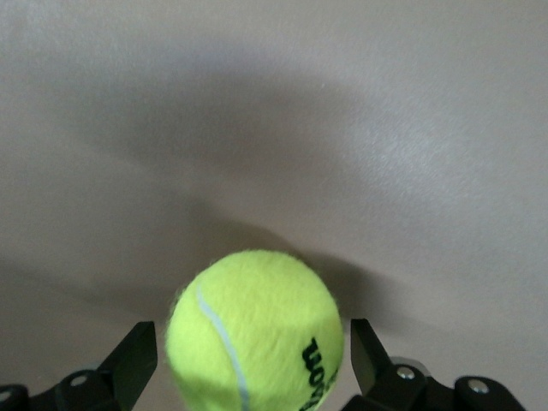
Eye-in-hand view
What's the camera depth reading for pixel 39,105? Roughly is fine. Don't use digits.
Fifteen centimetres

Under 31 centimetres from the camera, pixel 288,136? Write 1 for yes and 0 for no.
1

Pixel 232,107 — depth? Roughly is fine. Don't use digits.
Fourteen centimetres

